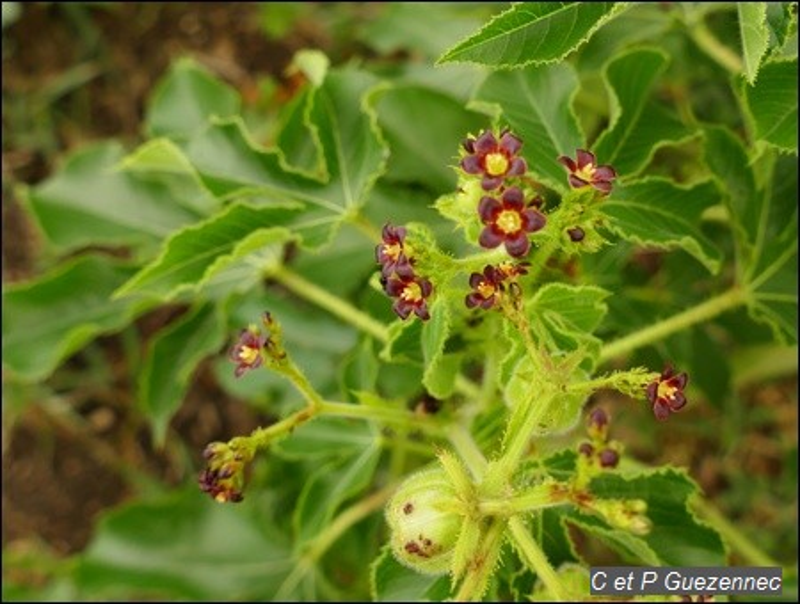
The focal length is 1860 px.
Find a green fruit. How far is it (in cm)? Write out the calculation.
Pixel: (425, 523)
Edges: (424, 572), (425, 471)
Apparent span = sqrt((425 - 424)^2 + (572 - 471)^2) = 101 px
True span ≈ 1.2 cm
Distance = focal length * true span / apparent span = 1860 * 1.2 / 101 = 22.1 cm
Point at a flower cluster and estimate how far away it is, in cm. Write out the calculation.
Pixel: (402, 276)
Edges: (384, 226), (424, 320)
Apparent span = sqrt((424 - 384)^2 + (320 - 226)^2) = 102 px
True span ≈ 1.1 cm
Distance = focal length * true span / apparent span = 1860 * 1.1 / 102 = 20.1 cm
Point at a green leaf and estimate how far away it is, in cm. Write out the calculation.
Pixel: (285, 183)
Edges: (207, 183), (379, 139)
Apparent span = sqrt((379 - 207)^2 + (183 - 139)^2) = 178 px
True span ≈ 2.6 cm
Distance = focal length * true span / apparent span = 1860 * 2.6 / 178 = 27.2 cm
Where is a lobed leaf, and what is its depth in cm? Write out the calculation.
Pixel: (212, 249)
Edges: (116, 295), (297, 206)
Apparent span = sqrt((297 - 116)^2 + (295 - 206)^2) = 202 px
True span ≈ 2.8 cm
Distance = focal length * true span / apparent span = 1860 * 2.8 / 202 = 25.8 cm
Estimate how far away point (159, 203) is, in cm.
30.8
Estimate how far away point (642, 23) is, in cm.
29.2
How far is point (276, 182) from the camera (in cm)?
27.5
